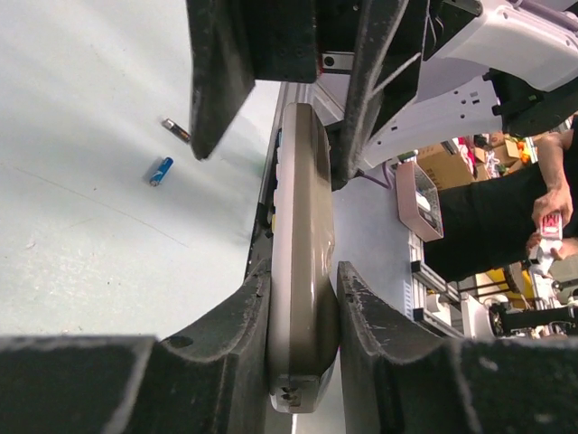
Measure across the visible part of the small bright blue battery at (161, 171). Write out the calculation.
Physical span ~ 4.2 cm
Endpoints: (151, 185), (171, 158)
Apparent span = sqrt((171 - 151)**2 + (185 - 158)**2) = 34 px
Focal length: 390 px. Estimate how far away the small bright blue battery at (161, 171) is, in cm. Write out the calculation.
Distance from the camera = focal length * physical span / apparent span = 390 * 4.2 / 34 = 48.2 cm
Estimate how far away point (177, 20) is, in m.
0.56
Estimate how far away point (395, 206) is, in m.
0.99
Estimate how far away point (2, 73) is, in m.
0.36
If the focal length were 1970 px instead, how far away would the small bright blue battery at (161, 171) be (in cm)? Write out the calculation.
Distance from the camera = focal length * physical span / apparent span = 1970 * 4.2 / 34 = 243.4 cm
